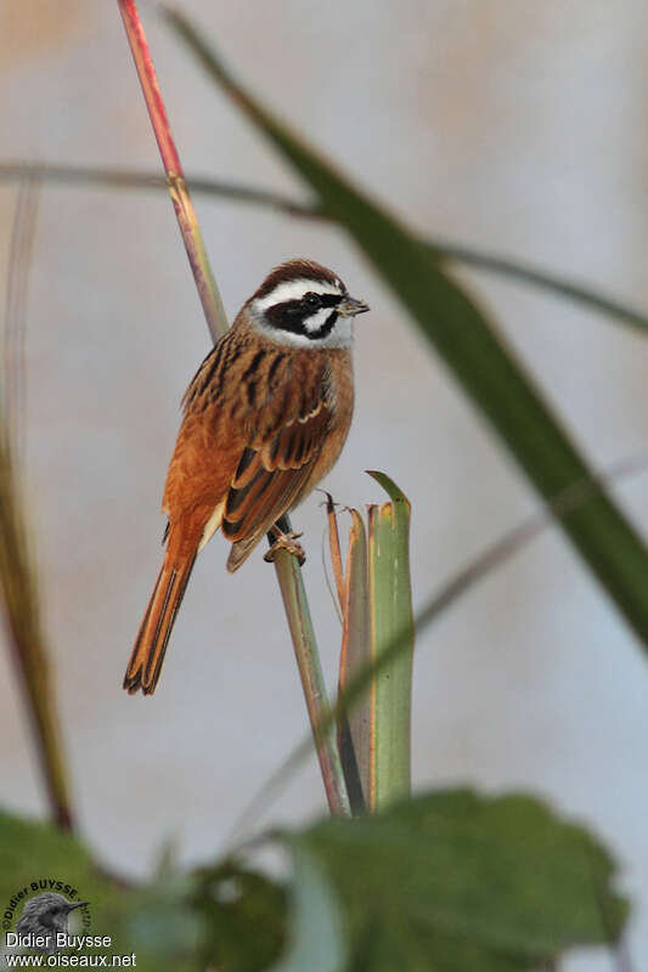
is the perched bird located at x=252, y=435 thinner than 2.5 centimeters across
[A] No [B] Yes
A

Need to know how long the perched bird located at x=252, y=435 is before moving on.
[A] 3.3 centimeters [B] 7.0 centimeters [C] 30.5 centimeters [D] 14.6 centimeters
D

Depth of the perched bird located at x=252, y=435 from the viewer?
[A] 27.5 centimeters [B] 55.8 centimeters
B

